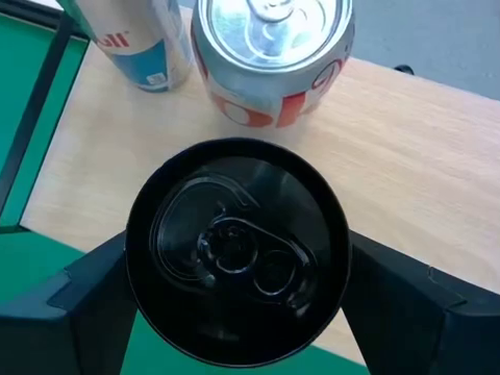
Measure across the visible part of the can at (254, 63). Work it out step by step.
True span ≈ 5.4 cm
Endpoints: (198, 63), (344, 63)
Span in the image = 344 − 198 = 146 px
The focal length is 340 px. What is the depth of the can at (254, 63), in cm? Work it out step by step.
Distance = focal length × true span ÷ span in the image = 340 × 5.4 ÷ 146 = 12.6 cm
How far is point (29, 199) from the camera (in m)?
0.255
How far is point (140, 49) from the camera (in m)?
0.178
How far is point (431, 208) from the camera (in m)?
0.221
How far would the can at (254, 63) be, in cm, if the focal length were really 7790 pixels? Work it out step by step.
Distance = focal length × true span ÷ span in the image = 7790 × 5.4 ÷ 146 = 288.1 cm
